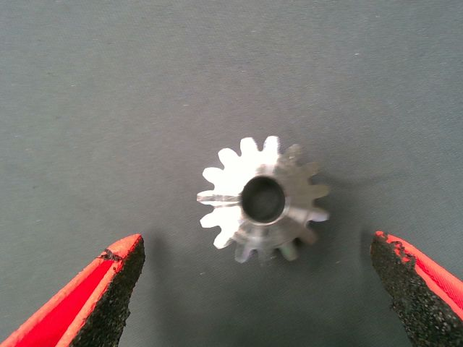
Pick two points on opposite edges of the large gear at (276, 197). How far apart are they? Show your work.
Real size ≈ 4.4 cm
Edges: (198, 201), (323, 196)
Apparent size = sqrt((323 - 198)^2 + (201 - 196)^2) = 125 px
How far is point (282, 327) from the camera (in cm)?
11.3
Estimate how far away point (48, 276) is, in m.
0.117
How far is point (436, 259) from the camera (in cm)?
11.2
